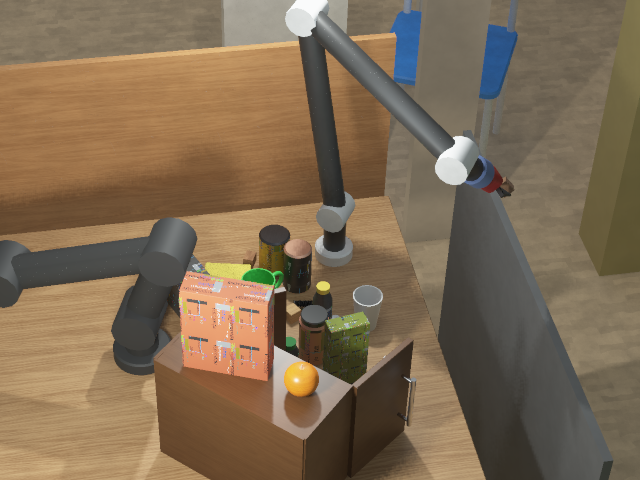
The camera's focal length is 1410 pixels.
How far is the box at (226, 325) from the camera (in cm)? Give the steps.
Actual size ≈ 17.8 cm
Edge pixels: (180, 318), (273, 333)
Size in the image = √((273 − 180)² + (333 − 318)²) = 94 px
Distance = focal length × actual size ÷ size in the image = 1410 × 17.8 ÷ 94 = 267.0 cm
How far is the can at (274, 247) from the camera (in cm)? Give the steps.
Actual size ≈ 11.2 cm
Edge pixels: (274, 224), (274, 271)
Size in the image = 271 − 224 = 47 px
Distance = focal length × actual size ÷ size in the image = 1410 × 11.2 ÷ 47 = 336.0 cm
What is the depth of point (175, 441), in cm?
290.4
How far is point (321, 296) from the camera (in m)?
3.15
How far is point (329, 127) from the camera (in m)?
3.15
